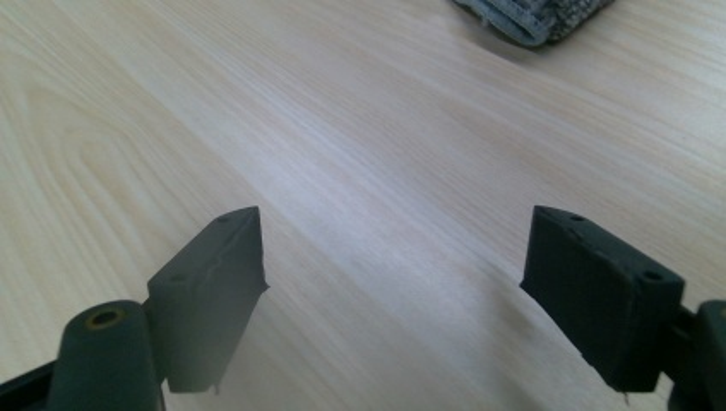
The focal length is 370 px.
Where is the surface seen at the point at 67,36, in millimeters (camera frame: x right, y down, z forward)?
(-155, -88, 194)

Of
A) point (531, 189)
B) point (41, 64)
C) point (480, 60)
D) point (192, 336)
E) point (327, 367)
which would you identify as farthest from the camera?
point (41, 64)

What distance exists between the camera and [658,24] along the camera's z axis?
162 millimetres

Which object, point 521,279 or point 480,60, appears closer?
point 521,279

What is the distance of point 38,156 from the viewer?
15.8cm

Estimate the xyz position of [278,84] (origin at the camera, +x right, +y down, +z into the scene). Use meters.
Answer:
(-0.037, -0.054, 0.166)

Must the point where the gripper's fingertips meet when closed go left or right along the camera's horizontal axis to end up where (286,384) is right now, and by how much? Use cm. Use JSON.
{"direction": "left", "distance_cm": 3.1}

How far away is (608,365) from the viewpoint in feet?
0.228

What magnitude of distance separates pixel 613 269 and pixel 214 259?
75mm

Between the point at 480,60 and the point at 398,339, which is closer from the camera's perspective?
the point at 398,339

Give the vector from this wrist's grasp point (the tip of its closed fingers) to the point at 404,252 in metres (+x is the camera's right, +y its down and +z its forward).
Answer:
(0.006, 0.010, 0.014)

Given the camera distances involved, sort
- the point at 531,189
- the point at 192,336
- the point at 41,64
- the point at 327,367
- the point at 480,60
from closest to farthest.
the point at 192,336, the point at 327,367, the point at 531,189, the point at 480,60, the point at 41,64

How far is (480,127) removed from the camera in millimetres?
146

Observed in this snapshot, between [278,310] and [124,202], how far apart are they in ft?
0.256

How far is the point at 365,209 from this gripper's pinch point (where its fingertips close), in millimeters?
24

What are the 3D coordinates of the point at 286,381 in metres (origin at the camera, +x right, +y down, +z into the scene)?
(-0.023, 0.053, 0.112)

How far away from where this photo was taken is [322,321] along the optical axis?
0.118 meters

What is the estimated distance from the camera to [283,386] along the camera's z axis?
0.364 ft

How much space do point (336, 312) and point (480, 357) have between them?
4.6 cm

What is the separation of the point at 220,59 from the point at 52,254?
107 mm

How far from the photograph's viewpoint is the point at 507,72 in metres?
0.157

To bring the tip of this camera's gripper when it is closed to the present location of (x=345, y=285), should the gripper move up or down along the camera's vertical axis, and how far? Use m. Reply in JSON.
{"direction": "down", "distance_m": 0.020}

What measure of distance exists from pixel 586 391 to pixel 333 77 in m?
0.146

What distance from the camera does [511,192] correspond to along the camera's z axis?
0.133m

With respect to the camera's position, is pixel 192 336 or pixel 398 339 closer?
pixel 192 336

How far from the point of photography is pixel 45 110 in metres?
0.171

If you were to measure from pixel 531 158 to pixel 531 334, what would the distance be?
0.063m
